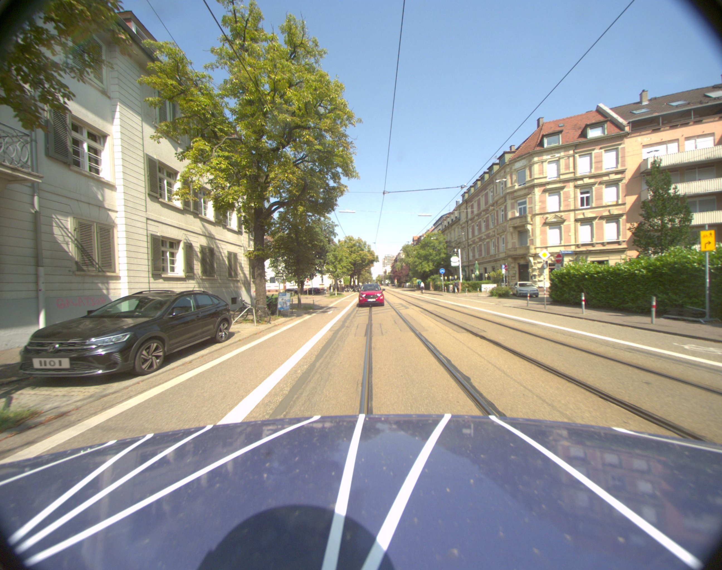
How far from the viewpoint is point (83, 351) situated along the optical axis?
3.98 metres

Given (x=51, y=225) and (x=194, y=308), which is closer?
(x=194, y=308)

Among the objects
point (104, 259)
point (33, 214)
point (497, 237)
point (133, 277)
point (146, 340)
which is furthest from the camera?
point (497, 237)

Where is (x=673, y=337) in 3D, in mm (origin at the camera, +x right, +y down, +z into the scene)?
(8907, 1425, 7252)

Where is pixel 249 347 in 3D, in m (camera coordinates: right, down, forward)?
(-3.31, 1.75, 7.47)

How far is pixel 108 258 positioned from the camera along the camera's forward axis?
9.07 m

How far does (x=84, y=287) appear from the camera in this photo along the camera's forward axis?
829 centimetres

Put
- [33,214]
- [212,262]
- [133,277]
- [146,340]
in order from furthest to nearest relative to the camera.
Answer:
[212,262] → [133,277] → [33,214] → [146,340]

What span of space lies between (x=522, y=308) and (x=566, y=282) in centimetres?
266

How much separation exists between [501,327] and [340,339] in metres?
6.03

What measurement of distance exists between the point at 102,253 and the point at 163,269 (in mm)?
2444

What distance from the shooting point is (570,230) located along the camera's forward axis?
88.0ft

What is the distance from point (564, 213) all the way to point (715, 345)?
2584 centimetres

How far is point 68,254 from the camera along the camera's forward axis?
25.8 ft

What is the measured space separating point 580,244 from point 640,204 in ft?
19.0

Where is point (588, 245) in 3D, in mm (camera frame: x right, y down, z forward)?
(23457, -4361, 26305)

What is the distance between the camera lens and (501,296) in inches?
945

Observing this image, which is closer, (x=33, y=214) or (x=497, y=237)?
(x=33, y=214)

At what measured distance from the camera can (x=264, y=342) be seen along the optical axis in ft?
26.4

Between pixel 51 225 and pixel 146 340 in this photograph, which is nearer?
pixel 146 340

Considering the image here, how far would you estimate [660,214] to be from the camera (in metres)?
20.0

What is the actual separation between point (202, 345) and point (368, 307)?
1381cm

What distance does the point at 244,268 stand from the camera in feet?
59.8
